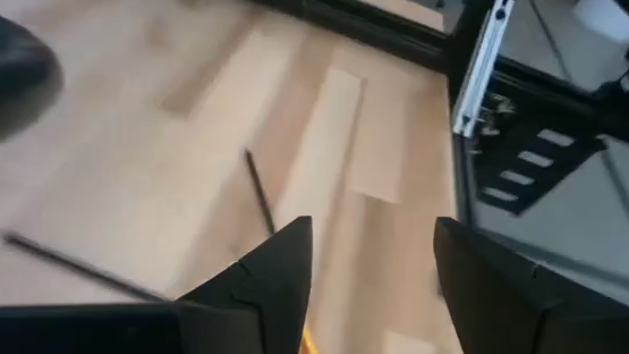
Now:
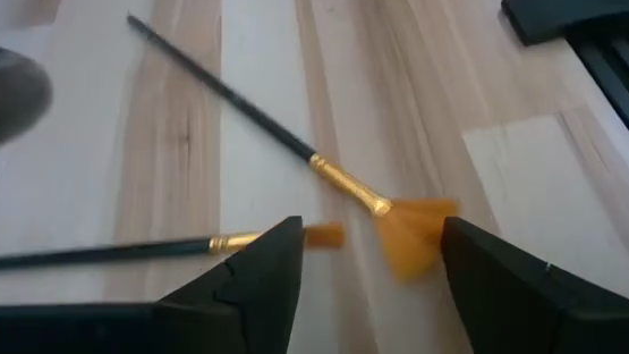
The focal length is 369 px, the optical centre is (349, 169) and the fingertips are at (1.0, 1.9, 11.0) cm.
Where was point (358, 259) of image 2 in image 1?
out of view
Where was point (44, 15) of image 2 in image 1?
[182, 111]
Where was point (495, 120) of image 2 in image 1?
[405, 332]
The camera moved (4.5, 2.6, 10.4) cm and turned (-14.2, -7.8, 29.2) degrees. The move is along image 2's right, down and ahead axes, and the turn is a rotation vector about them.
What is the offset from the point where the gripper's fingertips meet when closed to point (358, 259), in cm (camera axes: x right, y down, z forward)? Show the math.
Same point in image 1: out of view, so can't triangulate
Estimated depth: about 11.2 cm
Right of the camera = (x - centre x) * depth / focal length = (358 - 349) * 11.2 / 369 = 0.3 cm
Down from the camera = (y - centre y) * depth / focal length = (259 - 169) * 11.2 / 369 = 2.7 cm
From the fingertips = (right, down, depth) - fingertips = (0.3, 2.7, 11.2) - (1.0, 1.9, 11.0) = (-0.7, 0.8, 0.2) cm
If I closed now, would that point be between the fingertips? yes
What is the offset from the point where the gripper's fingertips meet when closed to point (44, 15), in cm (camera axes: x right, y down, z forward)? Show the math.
Same point in image 1: (182, 111)
Lens distortion: small
With the camera's turn undone = (182, 111) rotated by (14.2, 7.8, -29.2) degrees = (203, 100)
Parallax in x = 203 - 44 = 159 px
Pixels from centre = 203 - 349 = -146 px
Depth = (focal length * move right - pixels from centre * move ahead) / parallax = (369 * 4.5 - (-146) * 10.4) / 159 = (1660.5 - (-1518.4)) / 159 = 3178.9 / 159 = 20.0 cm
Right of the camera: about -16.8 cm
Down from the camera: about -8.5 cm
From the fingertips = (right, down, depth) - fingertips = (-16.8, -8.5, 20.0) - (1.0, 1.9, 11.0) = (-17.8, -10.4, 9.0) cm
If I closed now, would that point be between the fingertips? no
